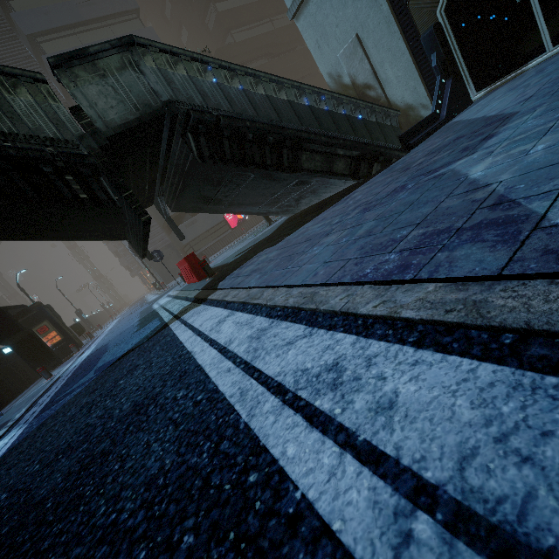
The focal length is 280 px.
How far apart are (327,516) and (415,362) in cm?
62

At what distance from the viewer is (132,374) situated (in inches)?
143

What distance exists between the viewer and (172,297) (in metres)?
11.0

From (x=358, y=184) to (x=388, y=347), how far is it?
20.7 feet

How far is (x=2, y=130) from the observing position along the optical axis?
149 inches

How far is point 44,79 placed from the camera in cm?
388

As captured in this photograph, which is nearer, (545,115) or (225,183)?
(545,115)

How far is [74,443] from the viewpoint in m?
2.59

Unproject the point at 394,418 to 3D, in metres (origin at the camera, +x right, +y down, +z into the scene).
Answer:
(0.38, 0.46, 0.93)

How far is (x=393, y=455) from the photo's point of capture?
83 cm

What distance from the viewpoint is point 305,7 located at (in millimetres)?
10055

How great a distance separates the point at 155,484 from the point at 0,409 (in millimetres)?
15272

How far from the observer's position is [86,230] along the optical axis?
6688mm

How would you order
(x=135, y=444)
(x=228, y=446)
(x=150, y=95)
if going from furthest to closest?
1. (x=150, y=95)
2. (x=135, y=444)
3. (x=228, y=446)

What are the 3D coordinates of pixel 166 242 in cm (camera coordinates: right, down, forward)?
(-1063, -349, 2627)

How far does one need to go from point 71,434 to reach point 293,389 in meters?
2.88

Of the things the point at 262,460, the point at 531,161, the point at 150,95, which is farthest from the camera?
the point at 150,95

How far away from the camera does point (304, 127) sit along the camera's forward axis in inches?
230

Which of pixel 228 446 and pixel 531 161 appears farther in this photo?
pixel 531 161

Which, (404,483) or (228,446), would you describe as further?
(228,446)

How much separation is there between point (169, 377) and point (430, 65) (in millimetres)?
10959

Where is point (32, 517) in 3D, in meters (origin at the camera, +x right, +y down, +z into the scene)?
(-1.59, 1.54, 1.80)

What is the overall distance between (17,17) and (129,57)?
87.8 feet
